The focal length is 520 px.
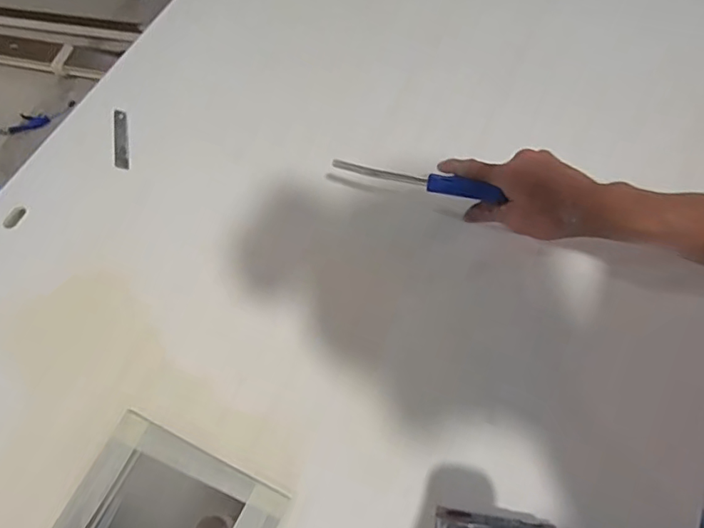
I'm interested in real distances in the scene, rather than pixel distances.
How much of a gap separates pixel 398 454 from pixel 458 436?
0.060 meters

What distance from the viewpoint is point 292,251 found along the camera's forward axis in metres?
0.584

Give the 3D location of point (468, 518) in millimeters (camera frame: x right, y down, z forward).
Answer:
(96, 210, 429)

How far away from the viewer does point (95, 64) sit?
7.009 feet

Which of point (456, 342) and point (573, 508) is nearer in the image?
point (573, 508)

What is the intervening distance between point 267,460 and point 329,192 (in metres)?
0.301

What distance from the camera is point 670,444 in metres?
0.485

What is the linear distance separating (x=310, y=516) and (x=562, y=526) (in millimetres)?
218

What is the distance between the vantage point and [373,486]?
478mm

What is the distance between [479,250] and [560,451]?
0.706ft

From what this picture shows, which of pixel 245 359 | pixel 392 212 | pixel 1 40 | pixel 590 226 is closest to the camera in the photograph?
pixel 590 226

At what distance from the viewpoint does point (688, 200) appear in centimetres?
41.1

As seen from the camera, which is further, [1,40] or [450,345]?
[1,40]

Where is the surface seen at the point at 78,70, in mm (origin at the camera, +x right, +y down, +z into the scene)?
(-1132, -799, 2148)

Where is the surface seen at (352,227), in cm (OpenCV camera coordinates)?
(0.0, -4.2, 59.5)

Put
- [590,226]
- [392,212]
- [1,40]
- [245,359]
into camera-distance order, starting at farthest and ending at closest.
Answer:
[1,40], [392,212], [245,359], [590,226]

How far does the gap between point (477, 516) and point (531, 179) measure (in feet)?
0.951

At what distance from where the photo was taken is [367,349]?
54.1 centimetres

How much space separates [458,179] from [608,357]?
242 mm

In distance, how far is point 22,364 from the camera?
2.124 feet

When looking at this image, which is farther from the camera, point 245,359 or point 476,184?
point 245,359

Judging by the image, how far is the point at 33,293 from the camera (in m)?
0.630

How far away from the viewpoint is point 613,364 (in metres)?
0.528
